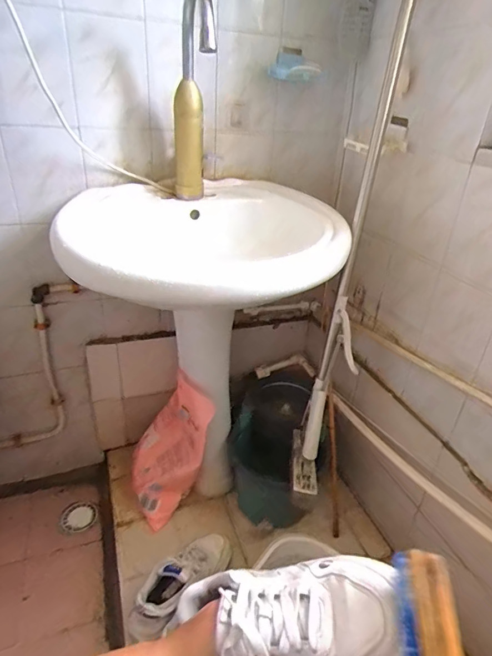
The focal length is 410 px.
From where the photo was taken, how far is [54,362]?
1069 millimetres

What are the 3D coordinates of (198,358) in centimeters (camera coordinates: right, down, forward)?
(-11.6, 7.4, 100.7)

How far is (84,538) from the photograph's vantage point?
1.122 metres

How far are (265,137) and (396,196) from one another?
0.351 metres

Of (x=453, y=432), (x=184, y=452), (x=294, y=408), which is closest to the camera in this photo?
(x=453, y=432)

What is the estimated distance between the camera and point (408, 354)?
3.096ft

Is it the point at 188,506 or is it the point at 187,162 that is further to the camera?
the point at 188,506

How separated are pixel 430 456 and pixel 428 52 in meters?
0.808

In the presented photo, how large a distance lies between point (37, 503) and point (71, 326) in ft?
1.838

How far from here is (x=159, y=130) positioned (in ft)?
2.960

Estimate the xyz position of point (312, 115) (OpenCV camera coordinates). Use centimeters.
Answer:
(16.4, -52.5, 101.9)

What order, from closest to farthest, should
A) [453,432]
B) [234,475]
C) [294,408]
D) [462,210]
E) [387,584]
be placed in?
[387,584]
[462,210]
[453,432]
[234,475]
[294,408]

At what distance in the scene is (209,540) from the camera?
3.173 ft

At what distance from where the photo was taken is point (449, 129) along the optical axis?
75.0 centimetres

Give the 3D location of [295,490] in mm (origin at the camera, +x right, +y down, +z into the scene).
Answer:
(107, 353, 894)

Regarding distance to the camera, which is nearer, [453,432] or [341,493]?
[453,432]

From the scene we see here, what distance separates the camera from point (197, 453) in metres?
0.999

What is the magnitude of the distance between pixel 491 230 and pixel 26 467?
1304 millimetres

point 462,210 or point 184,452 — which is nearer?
point 462,210

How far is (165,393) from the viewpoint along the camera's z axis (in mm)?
1235

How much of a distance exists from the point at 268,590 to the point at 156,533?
0.754 m

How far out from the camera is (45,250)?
2.947 feet

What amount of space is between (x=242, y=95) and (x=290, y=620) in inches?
38.19
